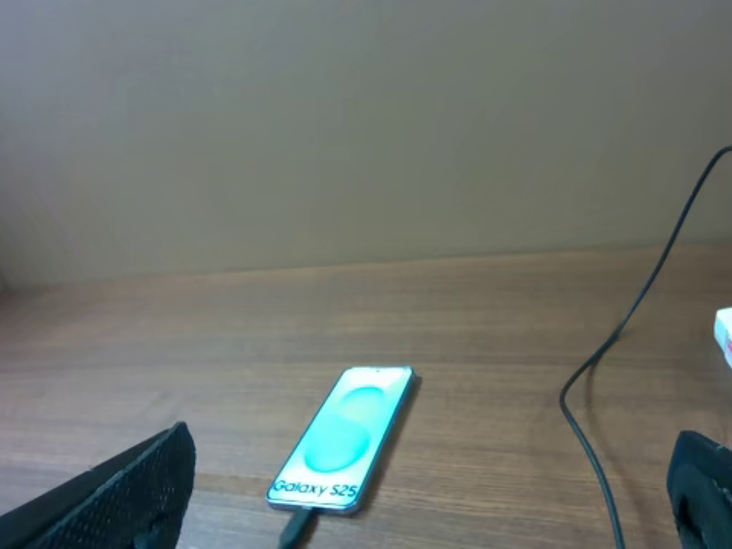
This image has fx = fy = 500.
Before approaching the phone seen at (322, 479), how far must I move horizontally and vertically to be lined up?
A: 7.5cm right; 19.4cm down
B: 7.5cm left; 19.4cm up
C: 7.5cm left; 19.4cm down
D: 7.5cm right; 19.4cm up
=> C
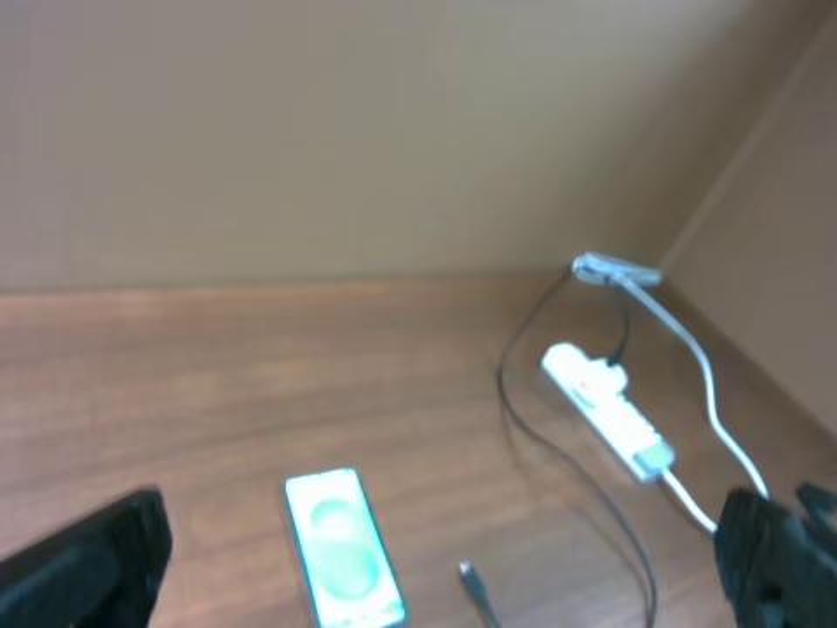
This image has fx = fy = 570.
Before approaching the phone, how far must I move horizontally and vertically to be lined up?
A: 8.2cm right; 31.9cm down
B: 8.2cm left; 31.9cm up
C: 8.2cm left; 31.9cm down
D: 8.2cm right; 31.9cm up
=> C
